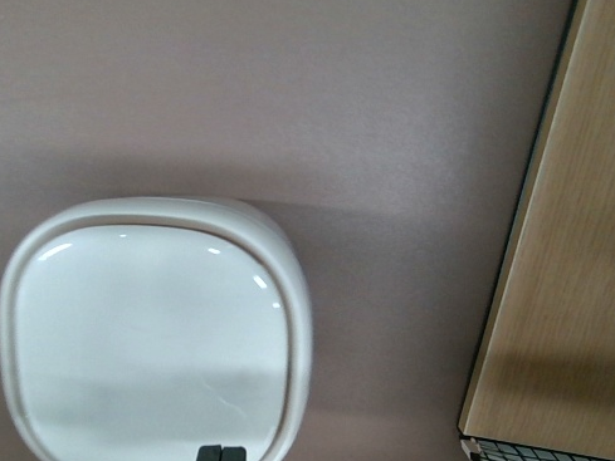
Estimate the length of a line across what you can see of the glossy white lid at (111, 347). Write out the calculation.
Real span ≈ 13.1 cm
Edges: (0, 347), (310, 347)
Apparent span = 310 − 0 = 310 px
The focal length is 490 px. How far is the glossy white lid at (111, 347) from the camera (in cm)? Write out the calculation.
Depth = focal length × real span ÷ apparent span = 490 × 13.1 ÷ 310 = 20.7 cm
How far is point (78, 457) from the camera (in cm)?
21.4
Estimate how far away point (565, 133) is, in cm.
27.3
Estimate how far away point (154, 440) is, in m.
0.210
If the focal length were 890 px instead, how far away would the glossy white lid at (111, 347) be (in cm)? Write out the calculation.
Depth = focal length × real span ÷ apparent span = 890 × 13.1 ÷ 310 = 37.6 cm
